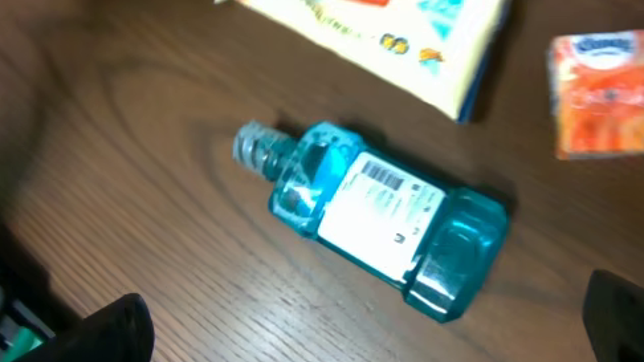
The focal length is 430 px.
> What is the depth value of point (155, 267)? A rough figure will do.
Roughly 32 centimeters from the viewpoint.
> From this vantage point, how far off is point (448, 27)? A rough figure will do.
Point (448, 27) sits about 25 centimeters away.
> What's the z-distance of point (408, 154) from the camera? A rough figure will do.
Maybe 28 centimeters.
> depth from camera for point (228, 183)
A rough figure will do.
About 32 centimeters.
